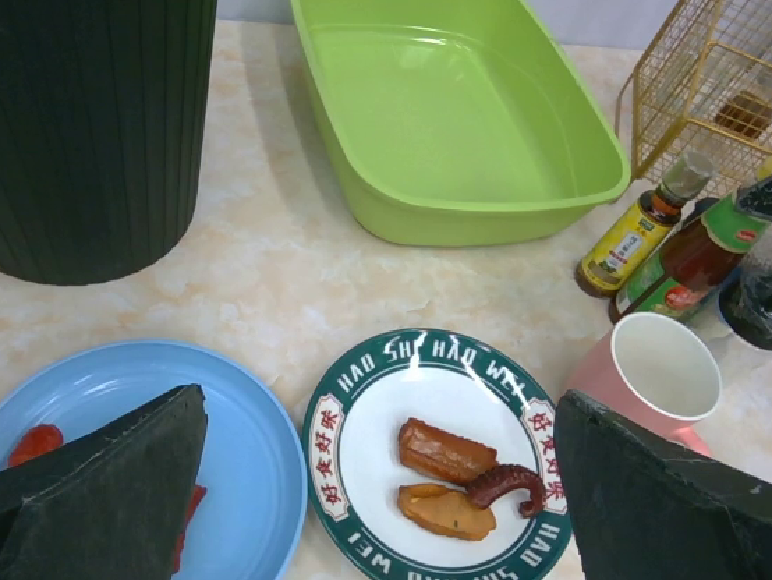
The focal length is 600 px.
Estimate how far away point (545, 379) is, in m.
0.499
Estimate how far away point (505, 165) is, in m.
0.631
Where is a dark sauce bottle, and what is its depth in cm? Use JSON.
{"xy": [691, 264], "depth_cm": 46.9}
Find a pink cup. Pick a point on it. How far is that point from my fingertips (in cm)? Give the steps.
Where the fingertips would meet: pixel (373, 404), depth: about 14.9 cm
Pink cup: pixel (645, 368), depth: about 44.1 cm
Ahead = object depth - fingertip depth = 44.1 - 14.9 = 29.2 cm
Right of the fingertips: about 20.0 cm
Down from the fingertips: about 1.2 cm
Distance = sqrt(ahead^2 + right^2 + down^2) = sqrt(29.2^2 + 20.0^2 + 1.2^2) = 35.4 cm
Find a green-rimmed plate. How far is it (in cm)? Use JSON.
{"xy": [323, 452], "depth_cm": 40.4}
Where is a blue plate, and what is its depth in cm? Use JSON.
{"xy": [254, 466], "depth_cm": 39.2}
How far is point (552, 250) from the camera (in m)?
0.584
